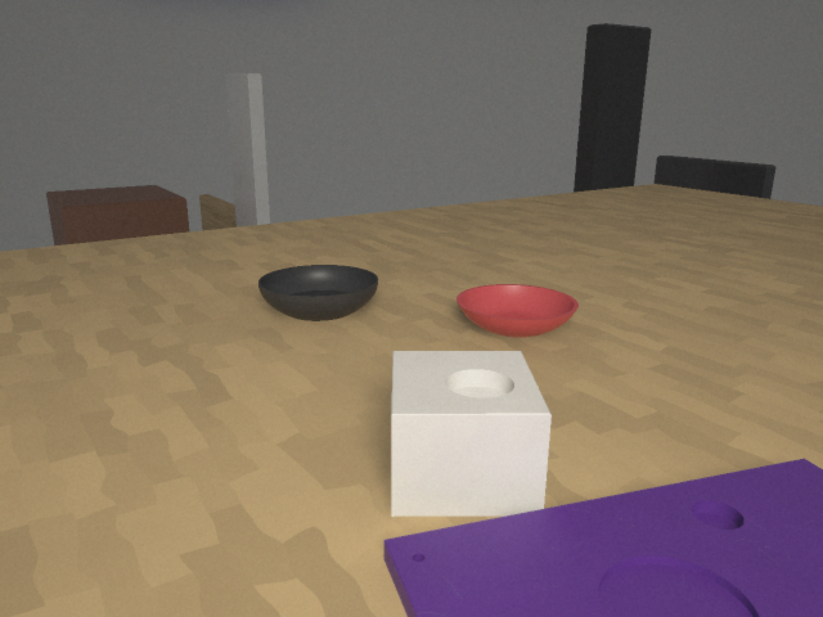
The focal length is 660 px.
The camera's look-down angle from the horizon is 18°.
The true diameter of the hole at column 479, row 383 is 3cm.
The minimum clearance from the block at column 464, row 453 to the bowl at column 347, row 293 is 16cm.
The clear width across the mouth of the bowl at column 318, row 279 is 9cm.
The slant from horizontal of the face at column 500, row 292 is 54°.
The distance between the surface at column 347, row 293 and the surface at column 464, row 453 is 23cm.
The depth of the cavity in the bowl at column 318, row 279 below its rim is 2cm.
